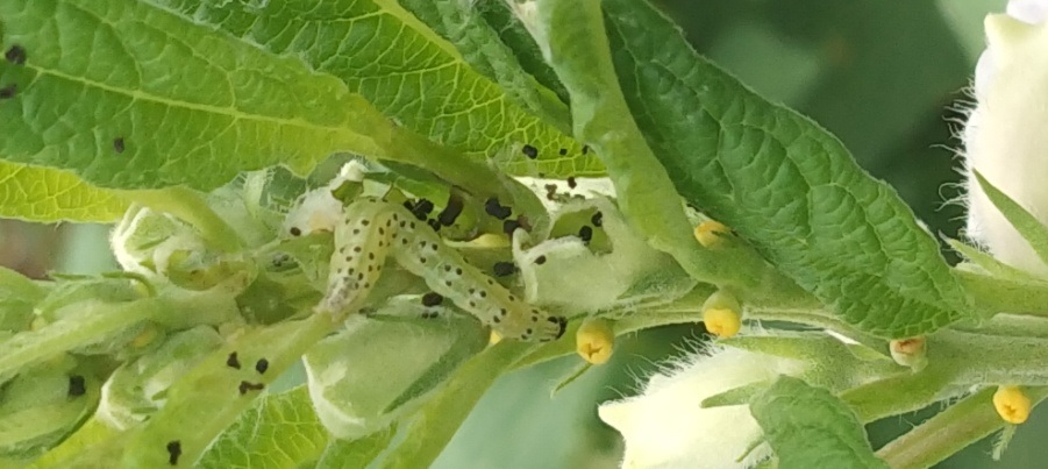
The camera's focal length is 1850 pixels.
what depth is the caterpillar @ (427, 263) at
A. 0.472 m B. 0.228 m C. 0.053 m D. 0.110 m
D.
